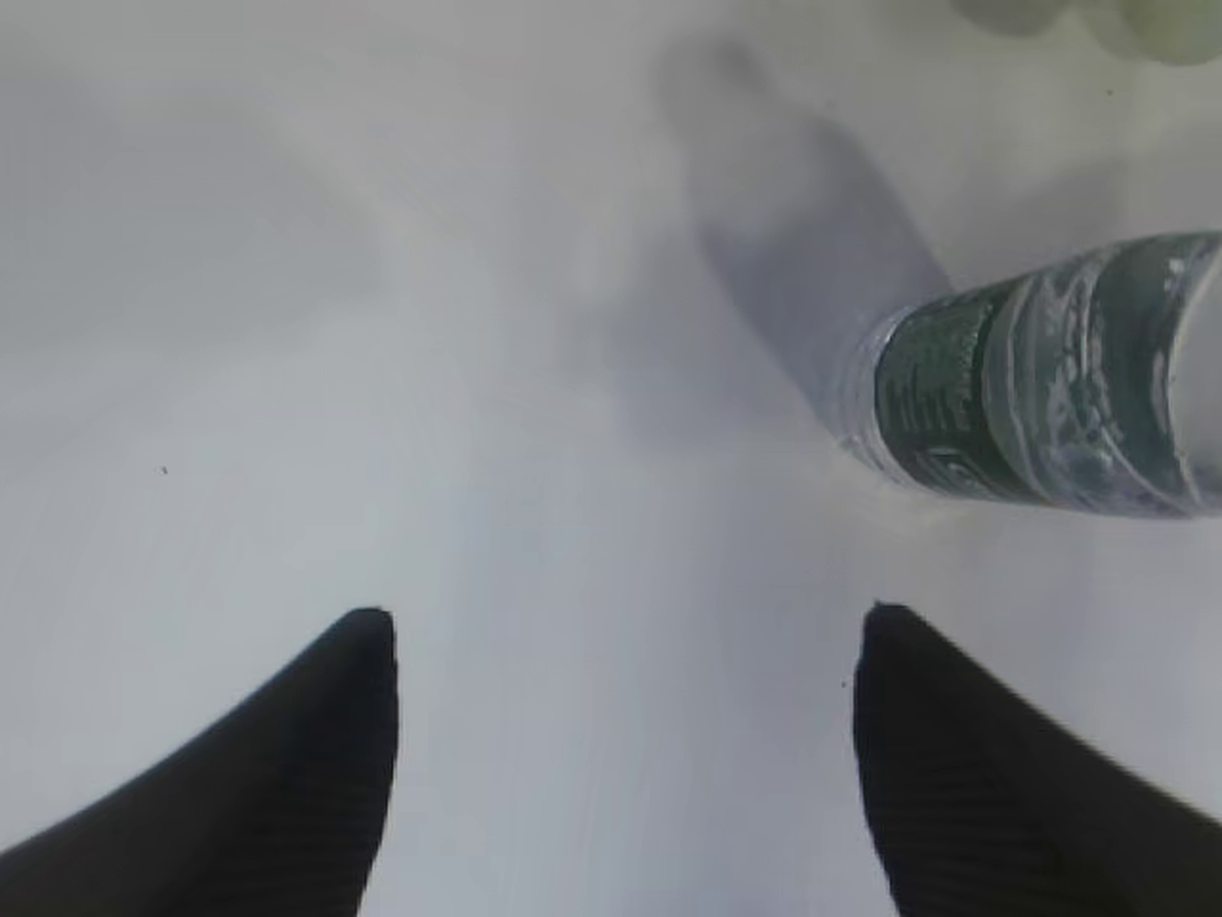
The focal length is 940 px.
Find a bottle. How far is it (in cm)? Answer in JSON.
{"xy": [1058, 386], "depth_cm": 18.4}
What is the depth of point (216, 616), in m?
0.252
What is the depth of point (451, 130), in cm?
26.4
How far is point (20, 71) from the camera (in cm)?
24.6
